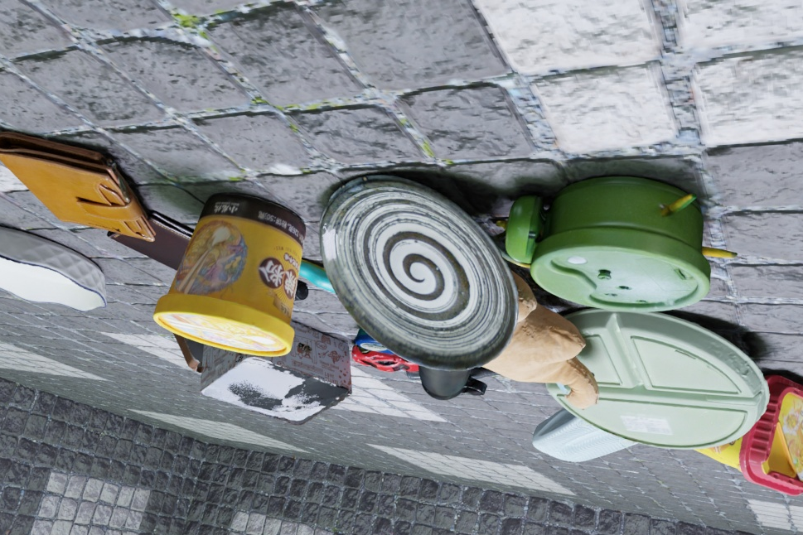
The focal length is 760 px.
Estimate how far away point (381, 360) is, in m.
1.030
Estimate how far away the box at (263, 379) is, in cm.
108.0
